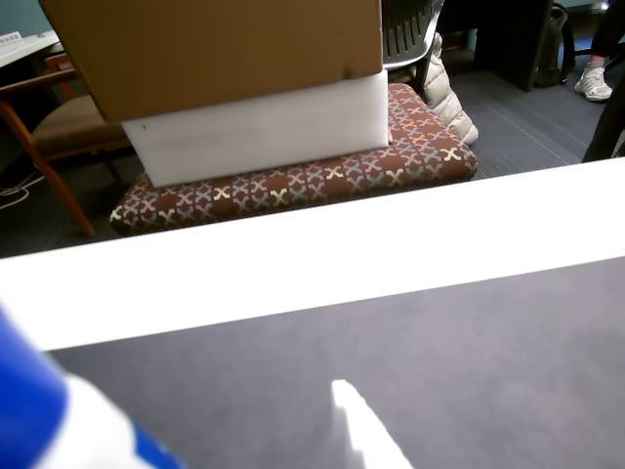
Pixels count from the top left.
Jaw opening for the white block in centimeters? Answer in a sentence.
That'd be about 10.8cm.
length the white block please
Answer in centimeters. Answer in a sentence.
My estimate is 39.6cm.
Determine whether the patterned cushion or the grey mat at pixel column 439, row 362 is closer to the camera. Answer in a sentence.
The closer one is the grey mat.
Distance between the white block at pixel column 255, row 128 and the grey mat please
Answer in centimeters. Answer in a sentence.
It's about 46.5cm.
I'd like to know which is nearer the camera: the white block or the cardboard box. Tell me briefly.
The cardboard box, I think.
